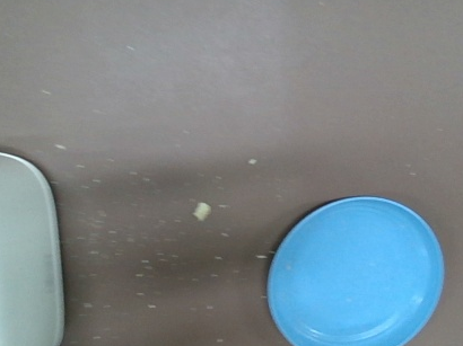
Could you tell me the width of the blue plate located at (357, 274)?
19.9 centimetres
distance camera the blue plate located at (357, 274)
49.9 centimetres
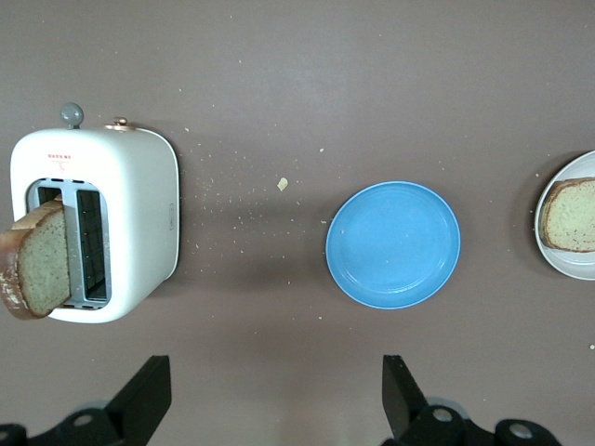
distance camera the bread slice located at (33, 253)
34.6 centimetres
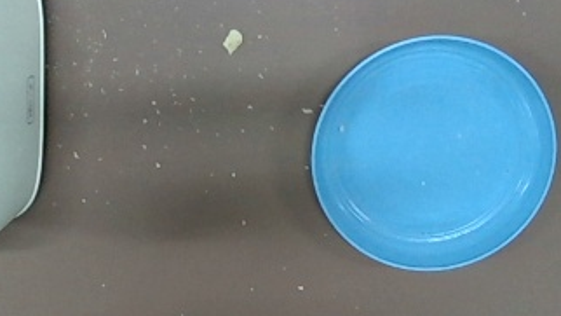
distance camera the blue plate located at (434, 142)
56.2 centimetres
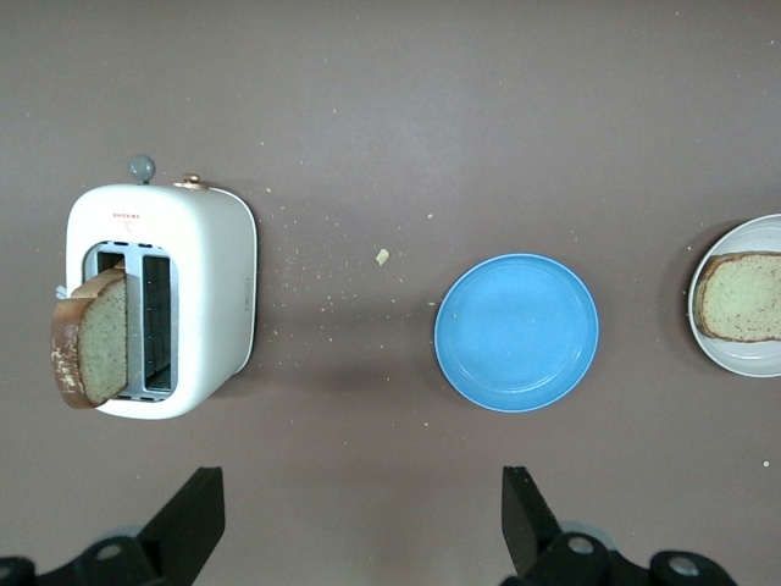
distance camera the toaster located at (183, 237)
42.0 centimetres
